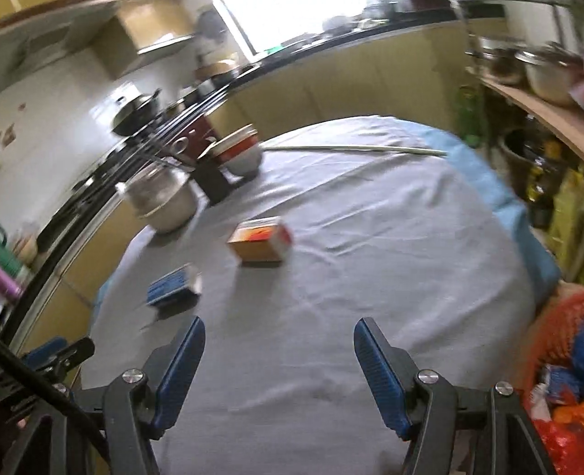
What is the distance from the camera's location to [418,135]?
501 mm

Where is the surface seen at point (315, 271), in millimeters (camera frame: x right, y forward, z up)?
(31, 367, -44)

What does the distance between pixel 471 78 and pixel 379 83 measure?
549 millimetres

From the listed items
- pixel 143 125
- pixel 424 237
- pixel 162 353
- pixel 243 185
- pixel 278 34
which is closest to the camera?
pixel 162 353

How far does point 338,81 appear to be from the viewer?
1.364 meters

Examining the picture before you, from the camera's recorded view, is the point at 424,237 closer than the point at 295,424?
No

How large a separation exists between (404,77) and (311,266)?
1.391 m

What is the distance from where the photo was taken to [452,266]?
0.905ft

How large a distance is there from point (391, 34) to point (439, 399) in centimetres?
159.6

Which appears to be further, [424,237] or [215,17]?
[215,17]

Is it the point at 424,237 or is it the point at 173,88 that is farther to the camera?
the point at 173,88

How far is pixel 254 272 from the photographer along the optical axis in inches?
16.39

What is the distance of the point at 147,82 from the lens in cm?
160.5

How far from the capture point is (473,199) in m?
0.311

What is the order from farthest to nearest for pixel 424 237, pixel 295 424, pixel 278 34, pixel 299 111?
pixel 278 34, pixel 299 111, pixel 424 237, pixel 295 424

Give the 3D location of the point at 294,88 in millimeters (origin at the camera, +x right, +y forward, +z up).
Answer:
(26, 1447, 852)

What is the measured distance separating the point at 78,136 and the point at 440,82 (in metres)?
1.990

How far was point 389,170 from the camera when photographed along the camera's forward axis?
1.495ft

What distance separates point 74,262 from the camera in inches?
24.67

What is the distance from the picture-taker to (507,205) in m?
0.287

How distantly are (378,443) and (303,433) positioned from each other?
0.237 feet

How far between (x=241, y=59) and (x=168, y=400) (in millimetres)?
2278

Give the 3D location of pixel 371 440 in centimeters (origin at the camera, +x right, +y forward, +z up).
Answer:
(7.1, 18.8, -17.3)
